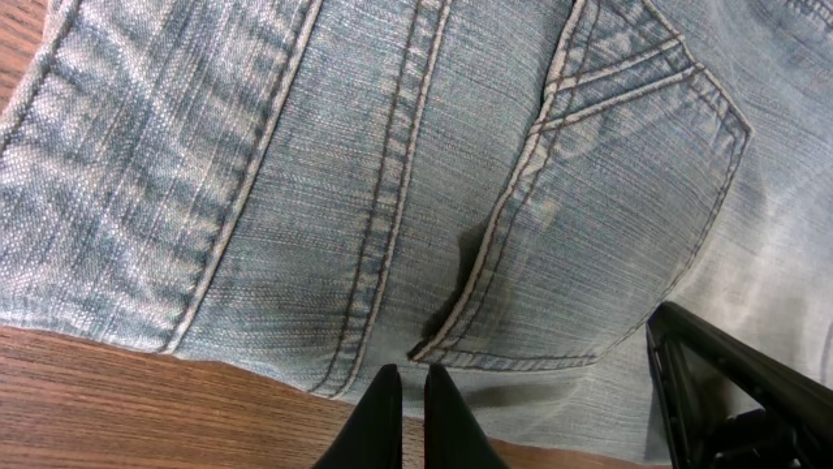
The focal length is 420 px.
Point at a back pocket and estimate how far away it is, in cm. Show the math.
Pixel: (612, 199)
Edge pixels: (523, 371), (679, 37)
Size in the image = sqrt((679 - 523)^2 + (371 - 37)^2) = 369 px
Physical size ≈ 12.7 cm
Depth = focal length * physical size / size in the image = 420 * 12.7 / 369 = 14.5 cm
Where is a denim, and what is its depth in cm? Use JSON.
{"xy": [333, 188], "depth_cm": 10.4}
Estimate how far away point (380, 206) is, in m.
0.11
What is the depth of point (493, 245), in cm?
12.9
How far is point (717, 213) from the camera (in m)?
0.18
